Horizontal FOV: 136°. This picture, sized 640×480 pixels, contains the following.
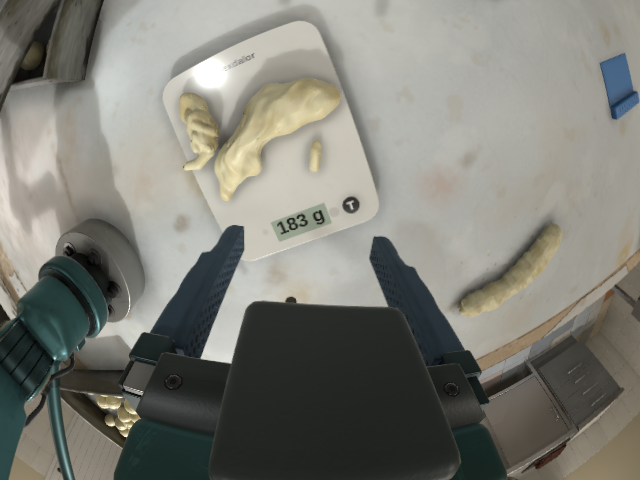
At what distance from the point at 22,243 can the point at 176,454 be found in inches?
23.36

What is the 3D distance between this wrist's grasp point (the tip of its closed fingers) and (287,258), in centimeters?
15.4

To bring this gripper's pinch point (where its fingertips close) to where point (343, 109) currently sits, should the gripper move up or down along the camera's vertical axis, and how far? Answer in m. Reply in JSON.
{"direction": "up", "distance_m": 0.125}

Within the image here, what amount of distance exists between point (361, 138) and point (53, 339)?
1.289ft

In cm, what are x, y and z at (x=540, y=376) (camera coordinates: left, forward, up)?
(-198.6, 162.8, -123.0)

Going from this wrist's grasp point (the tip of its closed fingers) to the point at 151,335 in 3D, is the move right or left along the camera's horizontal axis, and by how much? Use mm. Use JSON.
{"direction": "left", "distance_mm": 45}

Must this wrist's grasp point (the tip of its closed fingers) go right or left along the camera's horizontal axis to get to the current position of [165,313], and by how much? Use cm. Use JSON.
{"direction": "left", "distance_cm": 4.8}

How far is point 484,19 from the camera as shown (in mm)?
199

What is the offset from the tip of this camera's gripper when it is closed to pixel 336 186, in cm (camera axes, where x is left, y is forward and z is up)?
(-2.4, 9.7, 5.5)

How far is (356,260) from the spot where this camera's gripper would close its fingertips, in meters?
0.17

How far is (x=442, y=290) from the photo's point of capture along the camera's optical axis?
1.155 ft

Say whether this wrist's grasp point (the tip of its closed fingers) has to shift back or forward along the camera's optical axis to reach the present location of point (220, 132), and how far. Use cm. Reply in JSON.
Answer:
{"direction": "forward", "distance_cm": 6.8}

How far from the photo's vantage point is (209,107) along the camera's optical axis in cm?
22.5

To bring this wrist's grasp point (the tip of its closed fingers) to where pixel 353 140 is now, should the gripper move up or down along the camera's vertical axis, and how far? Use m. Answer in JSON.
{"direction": "up", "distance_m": 0.098}

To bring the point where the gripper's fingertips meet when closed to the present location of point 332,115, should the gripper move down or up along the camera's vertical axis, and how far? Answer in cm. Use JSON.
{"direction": "up", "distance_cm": 11.9}

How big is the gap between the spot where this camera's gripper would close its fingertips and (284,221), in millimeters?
116

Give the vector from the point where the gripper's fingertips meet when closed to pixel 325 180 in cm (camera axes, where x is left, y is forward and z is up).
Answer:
(-1.3, 9.4, 6.1)

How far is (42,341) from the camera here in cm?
15.6

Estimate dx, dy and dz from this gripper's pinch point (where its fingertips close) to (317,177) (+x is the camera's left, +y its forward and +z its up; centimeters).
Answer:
(-0.5, 9.3, 6.3)

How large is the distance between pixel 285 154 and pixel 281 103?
0.06 metres
